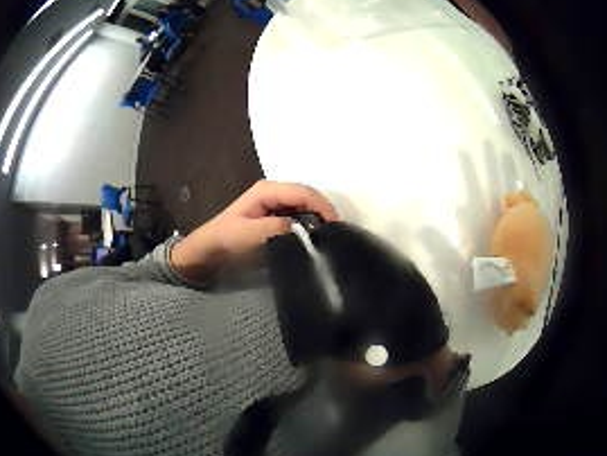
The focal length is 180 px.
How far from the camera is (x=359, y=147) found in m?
0.194

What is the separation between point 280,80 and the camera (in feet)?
0.777

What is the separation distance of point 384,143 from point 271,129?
0.537ft

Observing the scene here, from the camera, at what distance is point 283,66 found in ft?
0.767

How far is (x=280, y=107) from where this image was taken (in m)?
0.238

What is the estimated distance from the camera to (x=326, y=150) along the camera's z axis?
21.0 centimetres

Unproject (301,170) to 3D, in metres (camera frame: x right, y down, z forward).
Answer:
(-0.002, -0.076, 0.224)

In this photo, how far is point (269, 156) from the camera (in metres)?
0.245

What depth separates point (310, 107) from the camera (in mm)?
215

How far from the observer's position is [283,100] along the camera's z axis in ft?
0.773

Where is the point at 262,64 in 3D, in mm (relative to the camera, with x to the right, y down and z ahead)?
(-65, -321, 251)

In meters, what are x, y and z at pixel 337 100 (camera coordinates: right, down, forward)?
(0.051, -0.170, 0.202)

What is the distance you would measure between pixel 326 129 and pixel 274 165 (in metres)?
0.088

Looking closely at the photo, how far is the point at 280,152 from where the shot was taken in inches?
9.33
